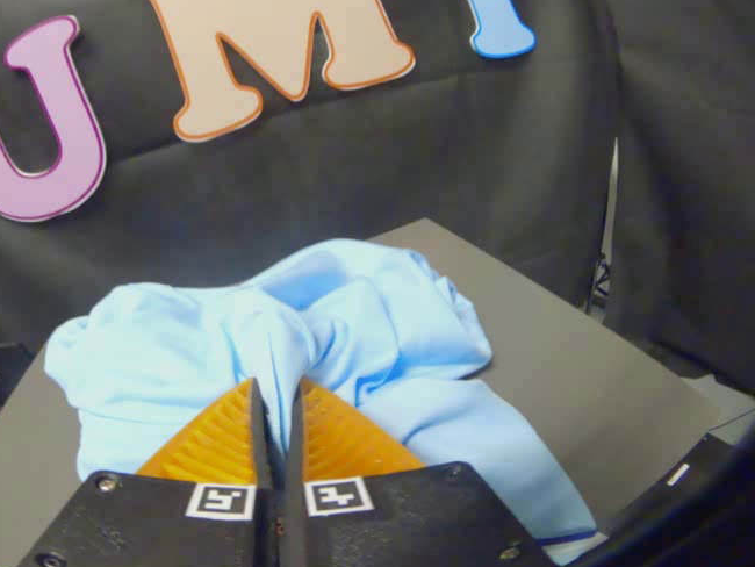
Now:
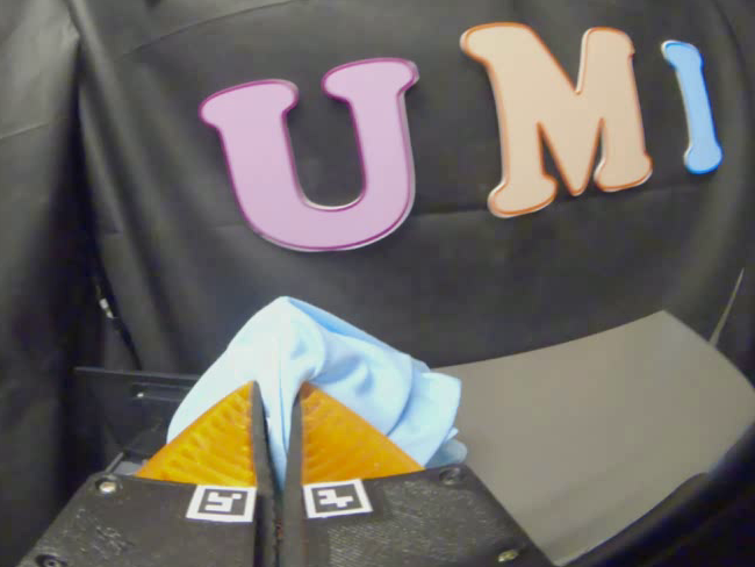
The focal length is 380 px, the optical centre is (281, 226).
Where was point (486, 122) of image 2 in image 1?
[158, 49]
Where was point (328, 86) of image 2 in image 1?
[9, 60]
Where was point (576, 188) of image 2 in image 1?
[295, 93]
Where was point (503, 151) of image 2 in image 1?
[178, 72]
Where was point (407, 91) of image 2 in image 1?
[72, 43]
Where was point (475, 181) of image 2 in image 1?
[169, 113]
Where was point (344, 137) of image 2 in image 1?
[33, 104]
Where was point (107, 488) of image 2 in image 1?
on the gripper
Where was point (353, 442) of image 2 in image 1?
on the gripper
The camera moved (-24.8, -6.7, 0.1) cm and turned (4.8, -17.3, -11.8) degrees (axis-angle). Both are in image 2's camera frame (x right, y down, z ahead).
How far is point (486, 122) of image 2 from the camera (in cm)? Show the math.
Match in image 1: (158, 49)
Lens distortion: too large to triangulate
Estimated depth ≈ 44.5 cm
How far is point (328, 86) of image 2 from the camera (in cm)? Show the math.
Match in image 1: (9, 60)
Lens distortion: too large to triangulate
Estimated depth ≈ 48.1 cm
